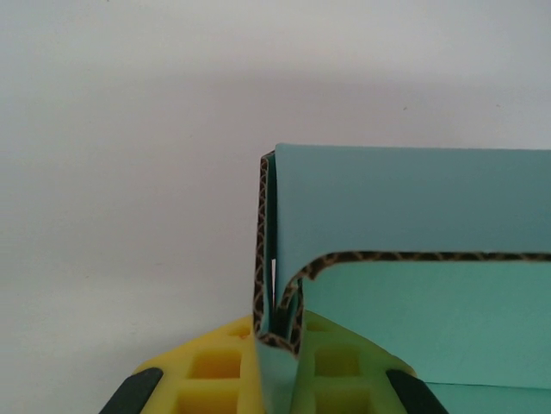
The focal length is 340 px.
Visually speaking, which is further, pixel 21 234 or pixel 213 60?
pixel 213 60

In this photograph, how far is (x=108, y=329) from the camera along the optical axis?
18.7cm

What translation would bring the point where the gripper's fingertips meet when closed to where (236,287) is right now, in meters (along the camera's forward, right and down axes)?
(0.123, -0.025, 0.017)

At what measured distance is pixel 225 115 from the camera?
0.832ft

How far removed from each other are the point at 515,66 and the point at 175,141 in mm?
415

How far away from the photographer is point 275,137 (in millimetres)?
262

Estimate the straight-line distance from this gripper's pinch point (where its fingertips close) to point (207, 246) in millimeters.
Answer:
134

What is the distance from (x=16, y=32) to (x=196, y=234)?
18.1 centimetres

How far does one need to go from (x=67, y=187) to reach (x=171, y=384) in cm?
18.4

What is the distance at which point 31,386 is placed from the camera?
0.555ft

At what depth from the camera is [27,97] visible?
21.2cm

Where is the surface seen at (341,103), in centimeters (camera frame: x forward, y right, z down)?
(29.5, 6.0, -9.1)

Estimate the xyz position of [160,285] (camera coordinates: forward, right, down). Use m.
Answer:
(0.203, -0.067, 0.047)

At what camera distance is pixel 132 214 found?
0.689 feet

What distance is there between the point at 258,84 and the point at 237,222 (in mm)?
118

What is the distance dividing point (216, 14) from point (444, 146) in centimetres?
23.8

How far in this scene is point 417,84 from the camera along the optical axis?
1.100 feet

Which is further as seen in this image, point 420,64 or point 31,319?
point 420,64

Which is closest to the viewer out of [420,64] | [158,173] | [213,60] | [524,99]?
[158,173]

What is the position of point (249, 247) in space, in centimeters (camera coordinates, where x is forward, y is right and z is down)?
(22.6, -1.5, 2.7)

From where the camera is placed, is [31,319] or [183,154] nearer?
[31,319]

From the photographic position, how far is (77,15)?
0.790 feet

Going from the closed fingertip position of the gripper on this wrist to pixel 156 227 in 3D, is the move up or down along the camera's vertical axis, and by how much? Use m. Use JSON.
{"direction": "up", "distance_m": 0.022}

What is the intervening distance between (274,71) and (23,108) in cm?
18.1

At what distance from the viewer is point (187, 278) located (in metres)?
0.21

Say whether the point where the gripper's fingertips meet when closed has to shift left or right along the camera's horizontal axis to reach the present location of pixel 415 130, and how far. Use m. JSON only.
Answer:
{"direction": "right", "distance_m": 0.132}

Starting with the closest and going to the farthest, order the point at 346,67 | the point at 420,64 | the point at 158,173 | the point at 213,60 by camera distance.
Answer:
the point at 158,173 < the point at 213,60 < the point at 346,67 < the point at 420,64
